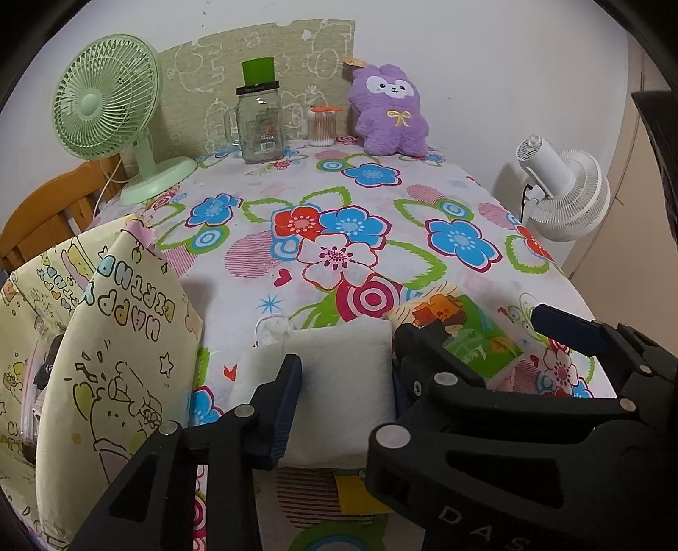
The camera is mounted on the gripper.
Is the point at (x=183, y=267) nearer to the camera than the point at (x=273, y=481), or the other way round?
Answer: the point at (x=273, y=481)
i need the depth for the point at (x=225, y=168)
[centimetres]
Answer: 38 centimetres
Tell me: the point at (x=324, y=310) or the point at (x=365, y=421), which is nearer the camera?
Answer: the point at (x=365, y=421)
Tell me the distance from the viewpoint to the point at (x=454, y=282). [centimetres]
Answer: 20 centimetres
